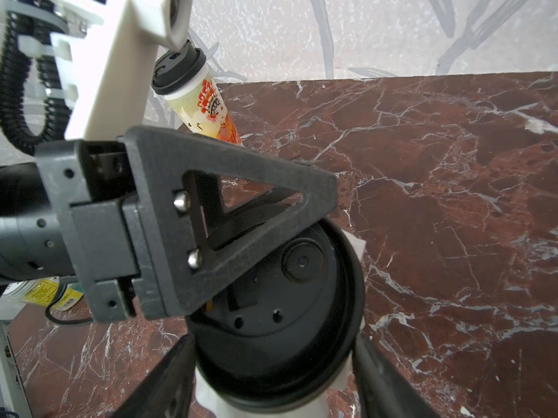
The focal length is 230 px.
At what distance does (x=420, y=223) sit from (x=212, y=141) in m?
0.277

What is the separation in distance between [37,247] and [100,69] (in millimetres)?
75

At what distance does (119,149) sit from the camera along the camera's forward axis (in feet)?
0.293

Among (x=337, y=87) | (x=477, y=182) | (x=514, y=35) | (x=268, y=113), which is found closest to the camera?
(x=477, y=182)

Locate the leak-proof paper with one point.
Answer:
[356, 247]

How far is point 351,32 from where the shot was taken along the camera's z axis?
1.448ft

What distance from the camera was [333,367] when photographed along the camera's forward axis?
8.9cm

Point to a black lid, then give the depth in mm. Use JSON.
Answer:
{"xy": [281, 325], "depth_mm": 95}

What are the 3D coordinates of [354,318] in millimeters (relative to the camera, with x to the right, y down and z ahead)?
(30, 41, 95)

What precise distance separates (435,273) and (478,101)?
10.22 inches

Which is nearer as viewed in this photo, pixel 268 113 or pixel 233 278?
pixel 233 278

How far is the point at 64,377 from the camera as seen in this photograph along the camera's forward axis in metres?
0.333

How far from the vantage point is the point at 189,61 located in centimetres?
32.1

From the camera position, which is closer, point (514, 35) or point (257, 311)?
point (257, 311)

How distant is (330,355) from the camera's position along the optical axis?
9.2 centimetres

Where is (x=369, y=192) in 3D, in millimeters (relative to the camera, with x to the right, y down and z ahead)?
(123, -21, 326)

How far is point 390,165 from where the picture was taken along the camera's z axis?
339mm

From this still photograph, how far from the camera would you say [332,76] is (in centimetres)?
52.2

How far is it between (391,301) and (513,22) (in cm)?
40.0
